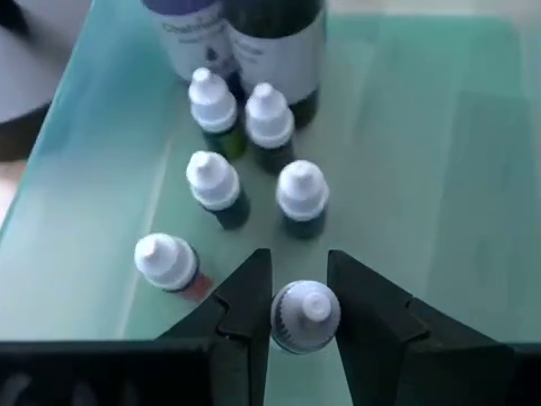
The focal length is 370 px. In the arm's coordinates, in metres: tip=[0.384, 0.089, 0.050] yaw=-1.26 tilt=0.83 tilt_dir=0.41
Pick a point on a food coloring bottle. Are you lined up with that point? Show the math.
Food coloring bottle: at (303, 318)
Spot straight below the gripper: (309, 301)
Gap right in the image ~ 0.000 m
Gap up in the image ~ -0.018 m
Image right, in the arm's axes = (cos(yaw), sin(yaw)) = (cos(-1.26), sin(-1.26)) = (0.306, -0.952)
Image up, in the arm's axes = (-sin(yaw), cos(yaw)) = (0.952, 0.306)
Move = gap right * image right + gap up * image up = 0.000 * (0.306, -0.952) + (-0.018) * (0.952, 0.306) = (-0.017, -0.006) m
Target = tip + move = (0.384, 0.089) + (-0.017, -0.006) = (0.367, 0.083) m
Distance to move = sqrt((-0.017)**2 + (-0.006)**2) = 0.018 m
Lined up (within 0.02 m)? 0.018 < 0.02, so yes
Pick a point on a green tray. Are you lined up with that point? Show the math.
Green tray: at (440, 169)
Spot straight below the gripper: (309, 301)
Gap right in the image ~ 0.060 m
Gap up in the image ~ 0.055 m
Image right, in the arm's axes = (cos(yaw), sin(yaw)) = (cos(-1.26), sin(-1.26)) = (0.306, -0.952)
Image up, in the arm's axes = (-sin(yaw), cos(yaw)) = (0.952, 0.306)
Move = gap right * image right + gap up * image up = 0.060 * (0.306, -0.952) + 0.055 * (0.952, 0.306) = (0.071, -0.040) m
Target = tip + move = (0.384, 0.089) + (0.071, -0.040) = (0.455, 0.049) m
Distance to move = sqrt(0.071**2 + (-0.040)**2) = 0.081 m
Lined up (within 0.02 m)? 0.081 >= 0.02, so no
